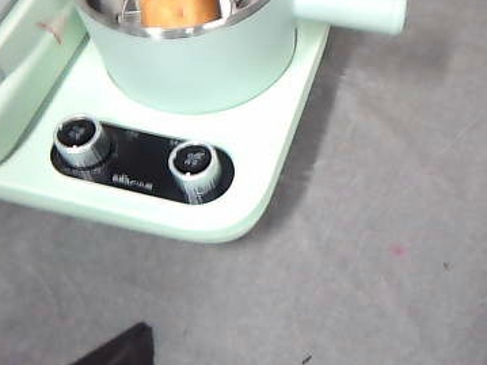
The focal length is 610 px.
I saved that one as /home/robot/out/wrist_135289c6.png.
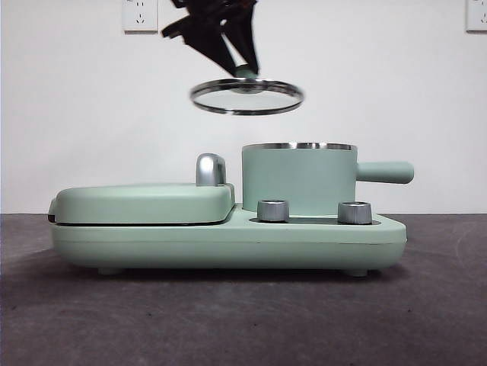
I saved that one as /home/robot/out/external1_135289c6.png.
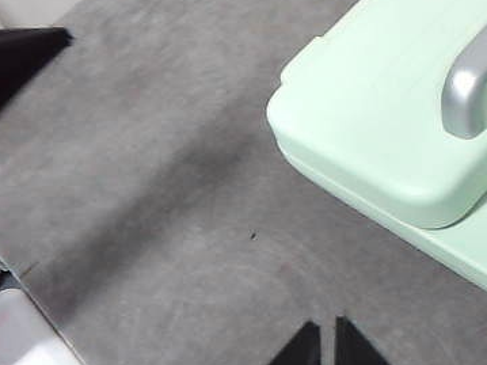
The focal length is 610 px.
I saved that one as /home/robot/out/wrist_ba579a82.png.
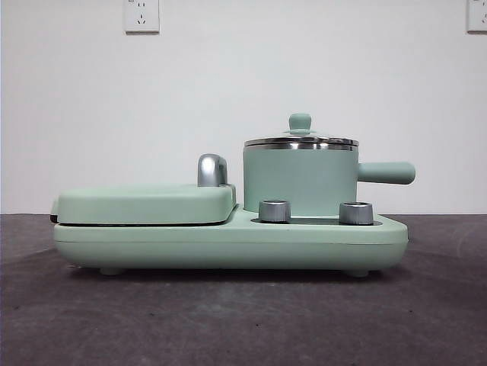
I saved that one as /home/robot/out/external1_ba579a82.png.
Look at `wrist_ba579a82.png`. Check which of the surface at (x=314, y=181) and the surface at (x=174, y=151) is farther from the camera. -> The surface at (x=174, y=151), by depth.
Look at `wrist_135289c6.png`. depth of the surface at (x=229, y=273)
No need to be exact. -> 46cm from the camera.
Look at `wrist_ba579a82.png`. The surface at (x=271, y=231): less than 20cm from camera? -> no
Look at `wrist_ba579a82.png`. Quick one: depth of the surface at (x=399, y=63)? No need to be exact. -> Close to 41cm.
